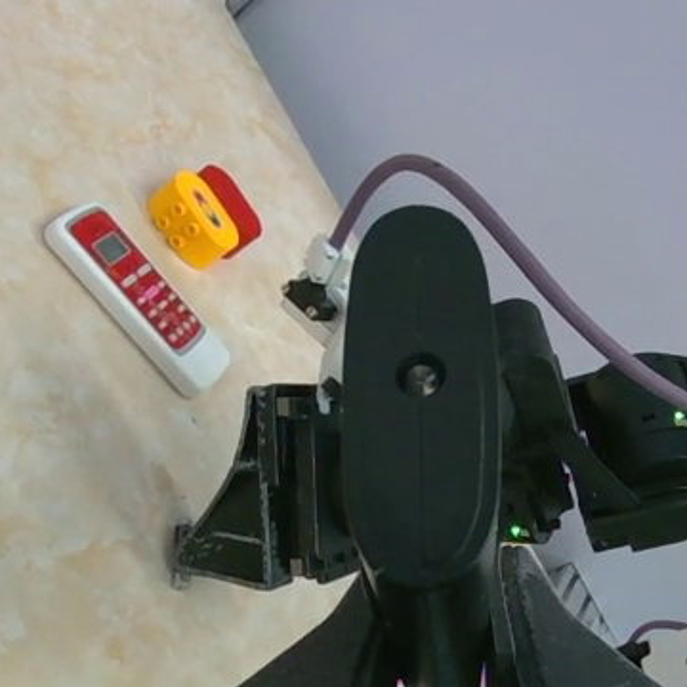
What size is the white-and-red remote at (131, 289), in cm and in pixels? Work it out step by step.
Actual size ~ 13.3 cm
Edges: (64, 213), (213, 382)
Size in pixels = sqrt((213 - 64)**2 + (382 - 213)**2) = 225 px
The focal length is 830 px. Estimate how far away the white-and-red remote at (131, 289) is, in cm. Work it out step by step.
Distance = focal length * actual size / size in pixels = 830 * 13.3 / 225 = 49.1 cm
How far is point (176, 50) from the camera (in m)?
0.720
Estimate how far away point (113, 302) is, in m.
0.502
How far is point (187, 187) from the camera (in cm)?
58.5
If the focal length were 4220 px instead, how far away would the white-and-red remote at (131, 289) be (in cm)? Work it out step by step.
Distance = focal length * actual size / size in pixels = 4220 * 13.3 / 225 = 249.4 cm
